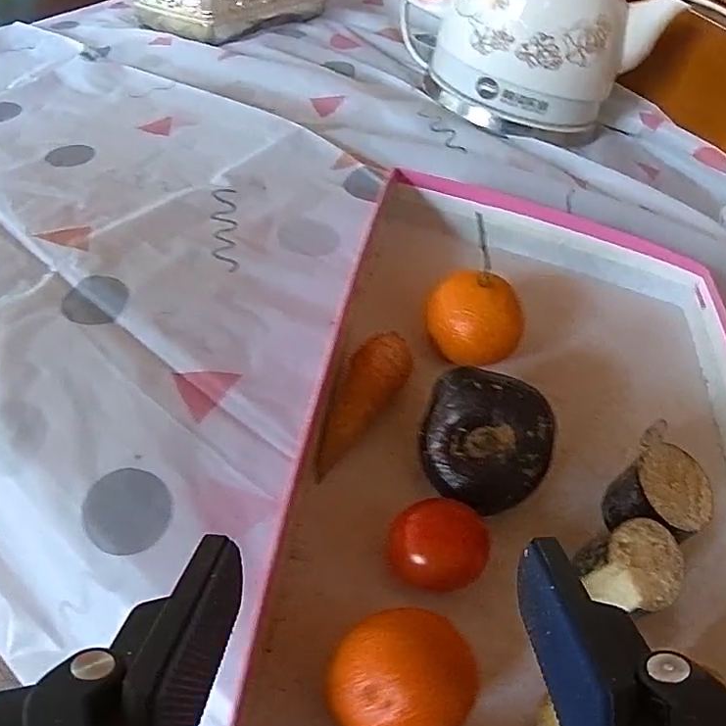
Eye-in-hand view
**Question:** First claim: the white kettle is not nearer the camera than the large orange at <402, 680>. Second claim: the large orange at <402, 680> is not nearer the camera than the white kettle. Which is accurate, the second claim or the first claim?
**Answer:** the first claim

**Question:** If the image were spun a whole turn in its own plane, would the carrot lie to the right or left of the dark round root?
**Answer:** left

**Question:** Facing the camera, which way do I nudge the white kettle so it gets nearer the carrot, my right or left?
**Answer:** right

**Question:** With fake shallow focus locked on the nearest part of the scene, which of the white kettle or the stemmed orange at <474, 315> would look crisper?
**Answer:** the stemmed orange

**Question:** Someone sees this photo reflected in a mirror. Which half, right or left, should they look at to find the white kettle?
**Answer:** left

